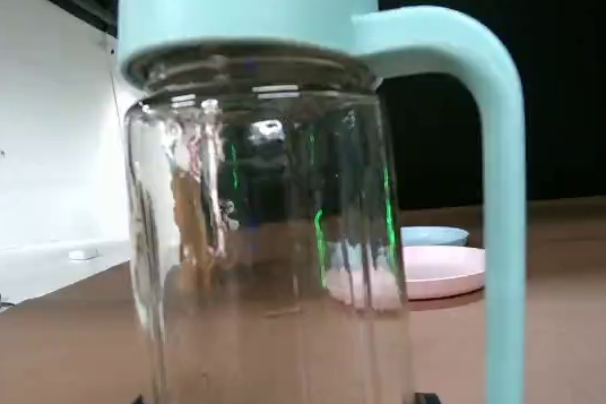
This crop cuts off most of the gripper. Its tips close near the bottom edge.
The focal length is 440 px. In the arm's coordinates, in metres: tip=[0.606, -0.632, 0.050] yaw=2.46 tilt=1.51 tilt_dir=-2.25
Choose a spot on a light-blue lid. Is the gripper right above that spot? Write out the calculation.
Light-blue lid: at (245, 20)
Where the gripper would land: below the image
Error right in the image ~ 0.006 m
Error up in the image ~ -0.044 m (measured parallel to the ground, though from here the point appears above the landing spot)
Image right, in the arm's axes = (cos(yaw), sin(yaw)) = (cos(2.46), sin(2.46)) = (-0.777, 0.630)
Image up, in the arm's axes = (-sin(yaw), cos(yaw)) = (-0.630, -0.777)
Move = error right * image right + error up * image up = 0.006 * (-0.777, 0.630) + (-0.044) * (-0.630, -0.777) = (0.023, 0.038) m
New position = tip + move = (0.606, -0.632) + (0.023, 0.038) = (0.629, -0.594) m
Length of the move = sqrt(0.023**2 + 0.038**2) = 0.044 m
Lined up (within 0.02 m)? 0.044 >= 0.02, so no
